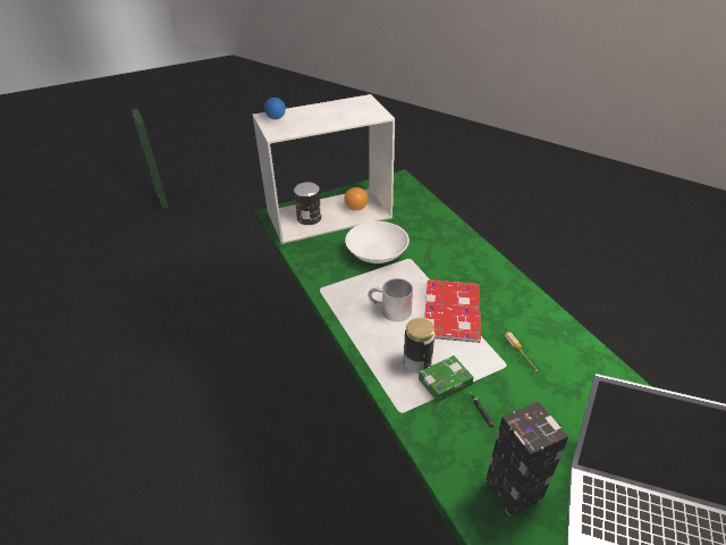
depth of the ball located at [275, 108]
Roughly is fine.

141 centimeters

depth of the can located at [307, 203]
Roughly is fine.

157 centimeters

depth of the mug located at [394, 305]
Roughly is fine.

129 centimeters

